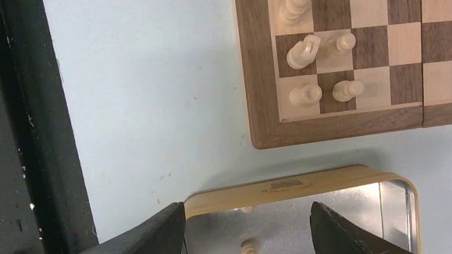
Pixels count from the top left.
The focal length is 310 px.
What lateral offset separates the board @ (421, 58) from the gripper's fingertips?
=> right: 0.139 m
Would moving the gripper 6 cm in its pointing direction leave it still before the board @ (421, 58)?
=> yes
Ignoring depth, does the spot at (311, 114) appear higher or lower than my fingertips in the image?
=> higher
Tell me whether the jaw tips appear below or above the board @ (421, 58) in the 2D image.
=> below
